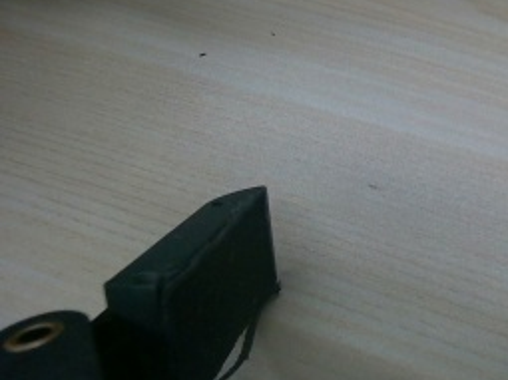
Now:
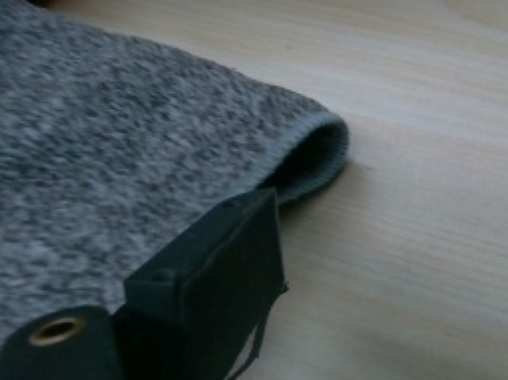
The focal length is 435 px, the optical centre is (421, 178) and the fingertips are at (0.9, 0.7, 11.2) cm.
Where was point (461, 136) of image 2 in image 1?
[483, 152]
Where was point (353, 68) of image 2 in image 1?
[352, 63]
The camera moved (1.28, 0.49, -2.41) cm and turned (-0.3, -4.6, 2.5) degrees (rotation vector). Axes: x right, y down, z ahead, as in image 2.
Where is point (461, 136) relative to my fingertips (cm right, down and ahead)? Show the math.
Same point in image 1: (483, 152)
Lens distortion: small
With the camera's turn undone = (483, 152) rotated by (0.3, 4.6, -2.5) degrees = (518, 146)
Shift in x = 518 - 461 = 57 px
Pixels from centre = 518 - 421 = 97 px
Depth = (focal length * move right - pixels from centre * move ahead) / shift = (435 * 1.28 - 97 * (-2.41)) / 57 = (556.8 - (-233.77)) / 57 = 790.57 / 57 = 13.9 cm
Right of the camera = (x - centre x) * depth / focal length = (461 - 421) * 13.9 / 435 = 1.3 cm
Down from the camera = (y - centre y) * depth / focal length = (136 - 178) * 13.9 / 435 = -1.3 cm
From the fingertips = (right, down, depth) - fingertips = (1.3, -1.3, 13.9) - (0.9, 0.7, 11.2) = (0.4, -2.0, 2.7) cm
Between the fingers? no
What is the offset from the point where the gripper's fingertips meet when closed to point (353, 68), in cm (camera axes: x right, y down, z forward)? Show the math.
Same point in image 1: (352, 63)
Lens distortion: small
With the camera's turn undone = (352, 63) rotated by (0.3, 4.6, -2.5) degrees = (382, 64)
Shift in x = 382 - 353 = 29 px
Pixels from centre = 382 - 421 = -39 px
Depth = (focal length * move right - pixels from centre * move ahead) / shift = (435 * 1.28 - (-39) * (-2.41)) / 29 = (556.8 - 93.99) / 29 = 462.81 / 29 = 16.0 cm
Right of the camera = (x - centre x) * depth / focal length = (353 - 421) * 16.0 / 435 = -2.5 cm
Down from the camera = (y - centre y) * depth / focal length = (68 - 178) * 16.0 / 435 = -4.0 cm
From the fingertips = (right, down, depth) - fingertips = (-2.5, -4.0, 16.0) - (0.9, 0.7, 11.2) = (-3.4, -4.7, 4.8) cm
Between the fingers? no
